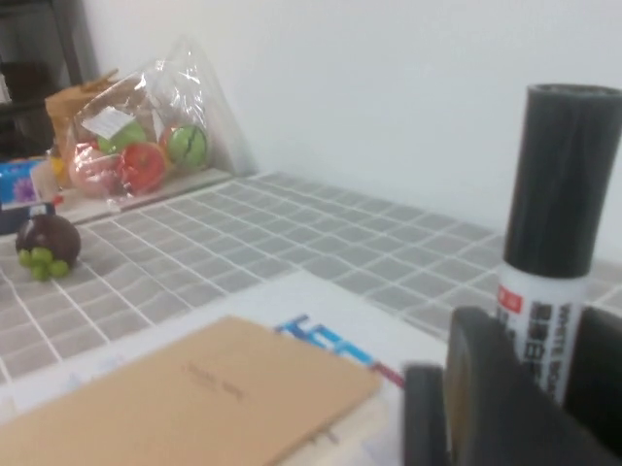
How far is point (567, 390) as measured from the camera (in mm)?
110

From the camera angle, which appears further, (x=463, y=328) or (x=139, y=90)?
(x=139, y=90)

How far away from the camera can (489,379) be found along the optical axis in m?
0.084

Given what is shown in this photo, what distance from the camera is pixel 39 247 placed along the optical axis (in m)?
0.589

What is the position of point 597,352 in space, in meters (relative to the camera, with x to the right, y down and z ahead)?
(0.051, 0.020, 0.103)

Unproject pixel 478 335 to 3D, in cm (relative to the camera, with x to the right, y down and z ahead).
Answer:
(3.0, 1.6, 10.0)

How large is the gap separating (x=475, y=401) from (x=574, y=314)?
36 millimetres

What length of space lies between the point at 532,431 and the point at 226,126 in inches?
35.72

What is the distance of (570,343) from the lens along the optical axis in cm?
10.5

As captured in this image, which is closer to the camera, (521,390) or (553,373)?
(521,390)

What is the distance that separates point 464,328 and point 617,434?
0.029 metres

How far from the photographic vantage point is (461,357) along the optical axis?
0.104 meters

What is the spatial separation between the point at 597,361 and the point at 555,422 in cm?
3.8

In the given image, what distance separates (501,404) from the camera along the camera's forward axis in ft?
0.251

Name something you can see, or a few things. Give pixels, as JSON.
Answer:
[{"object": "pen", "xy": [556, 263]}, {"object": "fruit bag", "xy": [137, 127]}]

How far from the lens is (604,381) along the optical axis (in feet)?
0.333

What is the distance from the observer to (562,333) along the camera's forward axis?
10.4 centimetres
